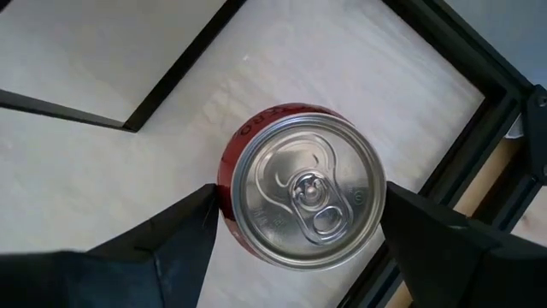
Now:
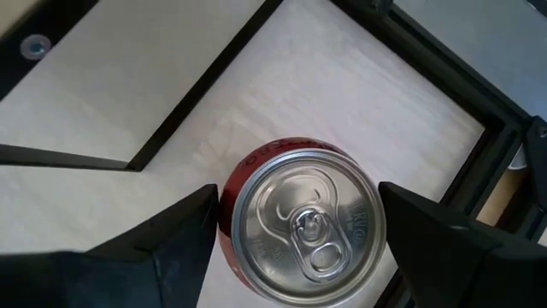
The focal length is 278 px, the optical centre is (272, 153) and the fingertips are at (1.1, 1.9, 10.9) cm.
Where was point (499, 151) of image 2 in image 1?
[498, 117]
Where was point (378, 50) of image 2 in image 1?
[382, 14]
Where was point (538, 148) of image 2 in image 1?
[537, 117]
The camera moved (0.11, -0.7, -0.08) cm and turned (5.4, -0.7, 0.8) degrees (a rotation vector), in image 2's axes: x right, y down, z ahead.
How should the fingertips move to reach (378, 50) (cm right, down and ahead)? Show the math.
Same point in image 1: (382, 14)
Lens distortion: small
Corrected for the turn = (382, 14) rotated by (-5.4, 0.7, -0.8) degrees = (380, 43)
Disparity in y = 43 − 50 = -7 px, too small to triangulate
Depth ≈ 23.1 cm
Right of the camera = (x − centre x) × depth / focal length = (378 − 272) × 23.1 / 278 = 8.8 cm
Down from the camera = (y − centre y) × depth / focal length = (50 − 153) × 23.1 / 278 = -8.6 cm
Offset = (right, down, depth) − fingertips = (8.8, -8.6, 23.1) − (1.1, 1.9, 10.9) = (7.7, -10.5, 12.2) cm
Between the fingers? no
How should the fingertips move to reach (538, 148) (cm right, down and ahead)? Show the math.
Same point in image 1: (537, 117)
Lens distortion: small
Corrected for the turn = (537, 117) rotated by (-5.4, 0.7, -0.8) degrees = (541, 139)
Disparity in y = 139 − 148 = -9 px, too small to triangulate
Depth ≈ 22.9 cm
Right of the camera ≈ 22.2 cm
Down from the camera ≈ -0.4 cm
Offset = (right, down, depth) − fingertips = (22.2, -0.4, 22.9) − (1.1, 1.9, 10.9) = (21.1, -2.3, 12.0) cm
Between the fingers? no
